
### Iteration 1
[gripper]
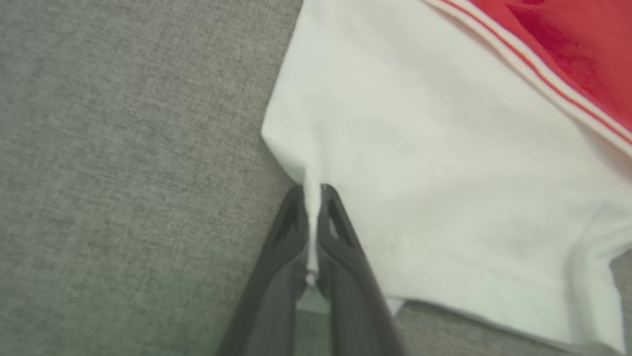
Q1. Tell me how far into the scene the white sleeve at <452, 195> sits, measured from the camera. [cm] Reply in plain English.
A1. 11.0 cm.


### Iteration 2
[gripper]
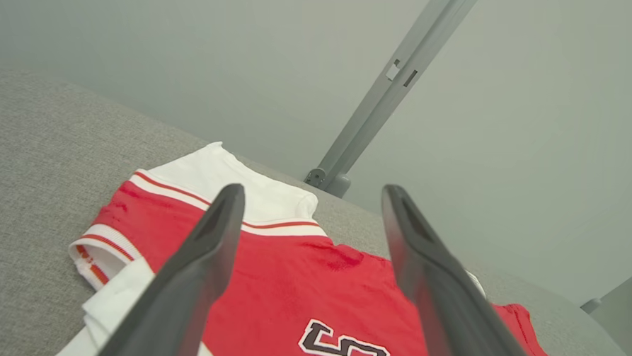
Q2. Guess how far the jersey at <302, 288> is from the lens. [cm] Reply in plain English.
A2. The depth is 24.6 cm.


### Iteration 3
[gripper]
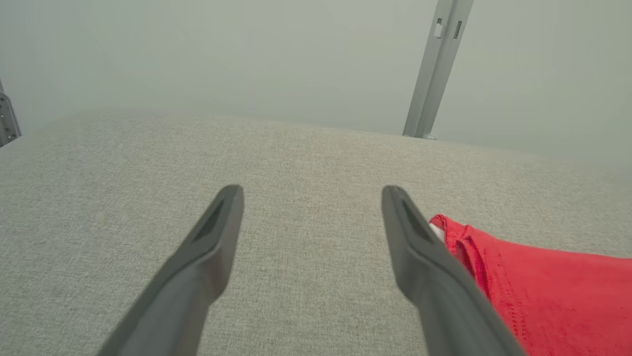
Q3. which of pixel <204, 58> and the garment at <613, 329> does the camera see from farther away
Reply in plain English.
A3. pixel <204, 58>

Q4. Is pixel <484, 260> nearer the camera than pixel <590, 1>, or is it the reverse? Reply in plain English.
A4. The closer one is pixel <484, 260>.

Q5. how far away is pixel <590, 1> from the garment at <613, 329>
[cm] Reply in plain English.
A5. Around 77.9 cm.

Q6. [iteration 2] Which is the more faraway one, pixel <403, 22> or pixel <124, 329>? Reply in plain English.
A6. It would be pixel <403, 22>.

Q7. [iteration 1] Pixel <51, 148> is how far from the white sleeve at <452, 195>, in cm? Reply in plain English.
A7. Close to 11.5 cm.


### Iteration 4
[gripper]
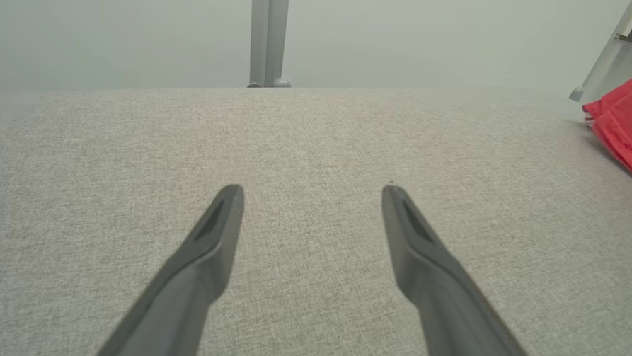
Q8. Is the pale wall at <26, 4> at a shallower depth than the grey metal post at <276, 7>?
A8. yes


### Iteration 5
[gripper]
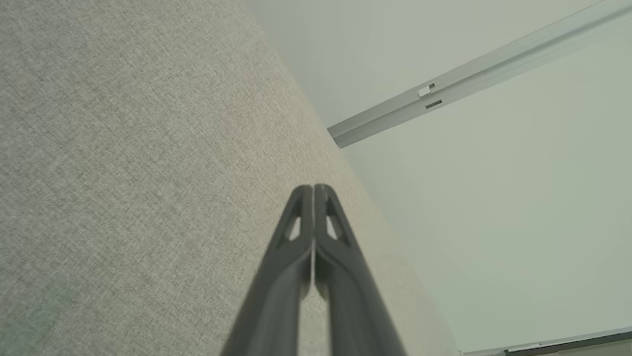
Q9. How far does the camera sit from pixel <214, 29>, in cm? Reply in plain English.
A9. It's roughly 29.2 cm from the lens.

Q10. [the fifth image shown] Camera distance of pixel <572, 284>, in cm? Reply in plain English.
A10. Roughly 102.8 cm from the viewpoint.

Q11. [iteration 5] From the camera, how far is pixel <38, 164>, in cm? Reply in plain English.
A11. Close to 13.9 cm.

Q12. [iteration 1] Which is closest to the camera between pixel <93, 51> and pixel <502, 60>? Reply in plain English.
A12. The nearer one is pixel <93, 51>.

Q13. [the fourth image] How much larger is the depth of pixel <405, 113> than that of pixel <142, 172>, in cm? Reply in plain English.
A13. 15.0 cm.

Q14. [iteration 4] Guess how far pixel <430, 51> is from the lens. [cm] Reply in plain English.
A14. Around 82.6 cm.

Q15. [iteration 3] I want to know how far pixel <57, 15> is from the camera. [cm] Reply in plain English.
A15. 69.3 cm or so.

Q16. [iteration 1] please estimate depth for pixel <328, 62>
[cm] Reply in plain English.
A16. 11.5 cm.

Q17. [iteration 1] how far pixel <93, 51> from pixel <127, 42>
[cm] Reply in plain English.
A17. They're about 0.9 cm apart.

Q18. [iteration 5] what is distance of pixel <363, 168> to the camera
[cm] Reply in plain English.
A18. Roughly 88.7 cm.

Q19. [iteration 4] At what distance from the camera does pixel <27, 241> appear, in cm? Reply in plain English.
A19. Maybe 17.1 cm.

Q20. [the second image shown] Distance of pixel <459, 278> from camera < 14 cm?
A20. yes

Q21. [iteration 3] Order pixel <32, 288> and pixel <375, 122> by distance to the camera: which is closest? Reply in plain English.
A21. Should be pixel <32, 288>.

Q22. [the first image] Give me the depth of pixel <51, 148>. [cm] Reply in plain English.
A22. Close to 8.6 cm.

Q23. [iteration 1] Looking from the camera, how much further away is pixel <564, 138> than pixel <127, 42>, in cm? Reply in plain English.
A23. 2.5 cm farther.

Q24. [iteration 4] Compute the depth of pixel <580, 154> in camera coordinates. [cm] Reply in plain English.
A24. Roughly 36.3 cm.

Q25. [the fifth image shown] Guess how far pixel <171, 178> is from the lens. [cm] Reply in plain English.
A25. 19.6 cm or so.

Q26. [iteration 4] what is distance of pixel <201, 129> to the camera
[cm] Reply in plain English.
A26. Depth: 28.5 cm.

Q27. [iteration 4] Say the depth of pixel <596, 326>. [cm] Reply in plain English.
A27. Roughly 19.5 cm from the viewpoint.

